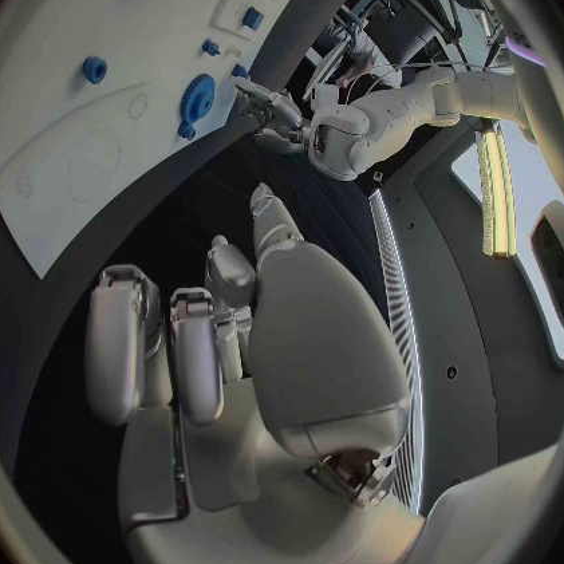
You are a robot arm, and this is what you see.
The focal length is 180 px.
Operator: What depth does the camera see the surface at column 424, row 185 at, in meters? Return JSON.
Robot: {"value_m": 1.765}
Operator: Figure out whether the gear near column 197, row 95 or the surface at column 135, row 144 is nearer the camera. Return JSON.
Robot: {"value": "surface at column 135, row 144"}
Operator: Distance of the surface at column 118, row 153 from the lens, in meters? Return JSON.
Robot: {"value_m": 0.119}
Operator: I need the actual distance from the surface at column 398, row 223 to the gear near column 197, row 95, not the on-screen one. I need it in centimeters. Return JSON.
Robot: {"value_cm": 241.8}
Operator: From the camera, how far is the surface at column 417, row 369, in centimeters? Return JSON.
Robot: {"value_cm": 118.8}
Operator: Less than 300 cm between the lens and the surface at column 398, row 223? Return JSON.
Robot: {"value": true}
